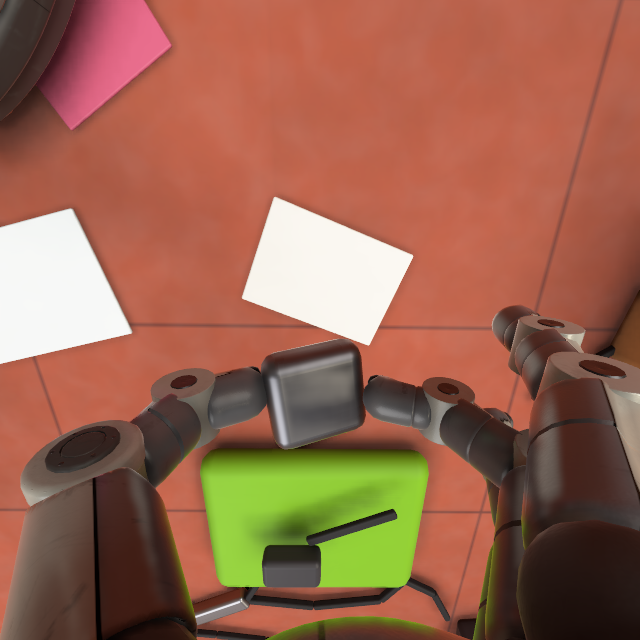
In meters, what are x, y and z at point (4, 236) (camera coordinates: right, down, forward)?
(-0.372, -0.098, 0.341)

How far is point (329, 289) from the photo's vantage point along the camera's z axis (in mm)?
364

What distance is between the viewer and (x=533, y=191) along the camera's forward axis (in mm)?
332

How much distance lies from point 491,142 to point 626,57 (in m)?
0.143

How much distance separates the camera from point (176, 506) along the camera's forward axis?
1.620ft

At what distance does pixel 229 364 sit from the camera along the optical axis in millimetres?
404

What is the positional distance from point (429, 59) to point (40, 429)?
2.300 feet

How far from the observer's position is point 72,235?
341 mm

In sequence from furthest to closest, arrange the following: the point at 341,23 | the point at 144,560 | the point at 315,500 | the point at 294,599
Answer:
the point at 294,599 > the point at 315,500 > the point at 341,23 > the point at 144,560

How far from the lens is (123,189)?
0.330m

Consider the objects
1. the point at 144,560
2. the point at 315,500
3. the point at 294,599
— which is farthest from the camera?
the point at 294,599

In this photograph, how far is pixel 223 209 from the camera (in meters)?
0.337

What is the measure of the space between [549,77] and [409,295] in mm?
259

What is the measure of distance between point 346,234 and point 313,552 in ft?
1.393

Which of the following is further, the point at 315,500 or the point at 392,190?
the point at 315,500

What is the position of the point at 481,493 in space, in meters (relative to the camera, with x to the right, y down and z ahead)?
(0.272, 0.292, 0.487)

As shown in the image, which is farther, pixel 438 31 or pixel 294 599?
pixel 294 599

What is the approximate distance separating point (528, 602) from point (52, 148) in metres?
0.479

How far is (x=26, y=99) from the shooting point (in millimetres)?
301

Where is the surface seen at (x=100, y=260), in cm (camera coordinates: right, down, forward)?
(-27.0, -7.3, 35.6)

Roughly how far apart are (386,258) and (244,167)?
0.193 m

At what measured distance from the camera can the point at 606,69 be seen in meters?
0.295

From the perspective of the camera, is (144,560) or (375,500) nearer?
(144,560)
